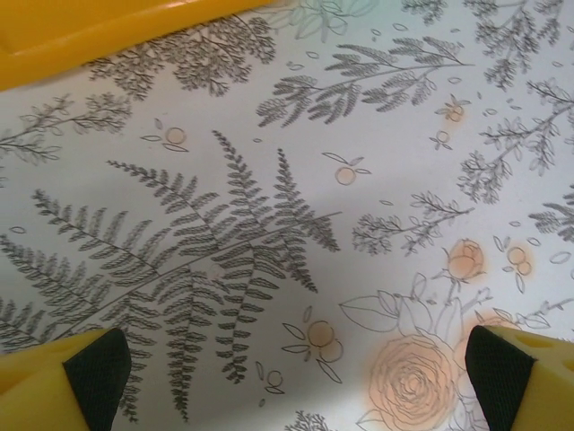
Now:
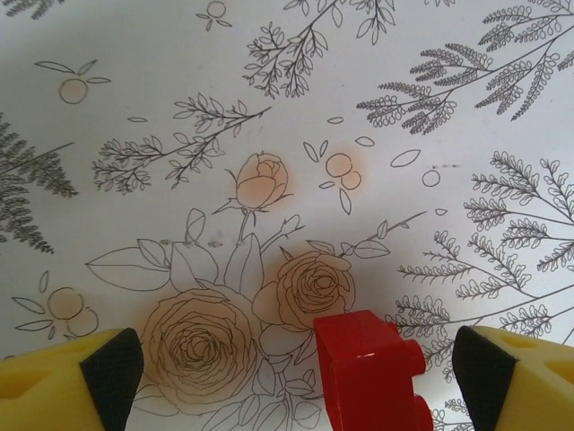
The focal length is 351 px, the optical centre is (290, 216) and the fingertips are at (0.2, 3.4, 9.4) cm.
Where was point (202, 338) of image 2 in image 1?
[416, 376]
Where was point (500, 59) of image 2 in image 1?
out of view
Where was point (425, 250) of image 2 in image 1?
[573, 328]
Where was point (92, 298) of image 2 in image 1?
[340, 332]
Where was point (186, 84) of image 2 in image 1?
[420, 183]
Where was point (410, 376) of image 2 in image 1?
out of view
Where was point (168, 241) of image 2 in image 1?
[399, 294]
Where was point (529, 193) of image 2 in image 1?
out of view
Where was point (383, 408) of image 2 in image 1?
out of view
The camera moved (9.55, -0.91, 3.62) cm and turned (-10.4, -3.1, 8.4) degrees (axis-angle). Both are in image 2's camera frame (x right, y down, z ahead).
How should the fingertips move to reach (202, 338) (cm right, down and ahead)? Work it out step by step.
Match in image 1: (416, 376)
Lens distortion: small
Without the rotation = (416, 376) rotated by (10.4, 3.1, -8.4) degrees = (447, 287)
Shift in x = 447 − 202 = 245 px
Pixels from centre = 447 − 290 = 157 px
Depth = (focal length × move right − pixels from centre × move ahead) ÷ shift = (351 × 9.55 − 157 × 3.62) ÷ 245 = (3352.05 − 568.34) ÷ 245 = 2783.71 ÷ 245 = 11.4 cm
Right of the camera = (x − centre x) × depth ÷ focal length = (202 − 290) × 11.4 ÷ 351 = -2.9 cm
Down from the camera = (y − centre y) × depth ÷ focal length = (338 − 216) × 11.4 ÷ 351 = 4.0 cm
From the fingertips = (right, down, depth) − fingertips = (-2.9, 4.0, 11.4) − (0.2, 3.4, 9.4) = (-3.1, 0.6, 2.0) cm
Between the fingers? maybe
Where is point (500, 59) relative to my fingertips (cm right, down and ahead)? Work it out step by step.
Match in image 1: out of view, so can't triangulate
Depth ≈ 12.1 cm
Right of the camera ≈ 7.4 cm
Down from the camera ≈ -5.5 cm
From the fingertips = (right, down, depth) − fingertips = (7.4, -5.5, 12.1) − (0.2, 3.4, 9.4) = (7.2, -8.9, 2.7) cm
Between the fingers? no
